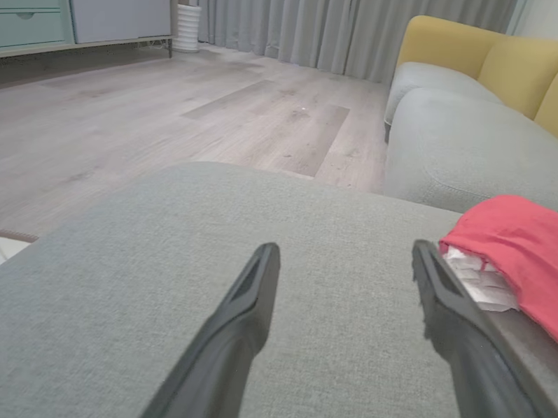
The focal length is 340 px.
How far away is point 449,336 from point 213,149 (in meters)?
1.40

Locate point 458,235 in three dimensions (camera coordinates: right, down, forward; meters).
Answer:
(0.167, 0.024, 0.297)

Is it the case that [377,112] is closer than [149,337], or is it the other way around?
[149,337]

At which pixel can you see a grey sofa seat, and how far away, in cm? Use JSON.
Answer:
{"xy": [491, 159], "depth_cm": 66.9}

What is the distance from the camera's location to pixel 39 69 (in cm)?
207.7

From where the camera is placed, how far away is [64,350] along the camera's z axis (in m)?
0.23

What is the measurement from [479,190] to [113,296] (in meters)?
0.60

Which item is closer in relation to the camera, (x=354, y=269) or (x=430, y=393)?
(x=430, y=393)

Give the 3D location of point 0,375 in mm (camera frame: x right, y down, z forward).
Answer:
(-158, 96, 214)

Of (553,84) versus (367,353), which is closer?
(367,353)

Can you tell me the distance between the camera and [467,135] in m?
0.80

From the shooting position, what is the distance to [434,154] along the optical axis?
70.8 cm

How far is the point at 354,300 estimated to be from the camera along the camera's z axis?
0.26 metres

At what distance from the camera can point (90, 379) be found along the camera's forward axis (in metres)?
0.21

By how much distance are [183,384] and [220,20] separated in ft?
13.51

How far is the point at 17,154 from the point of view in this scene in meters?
1.23

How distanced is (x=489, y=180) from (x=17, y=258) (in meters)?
0.69

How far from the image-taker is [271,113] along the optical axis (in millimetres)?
1957
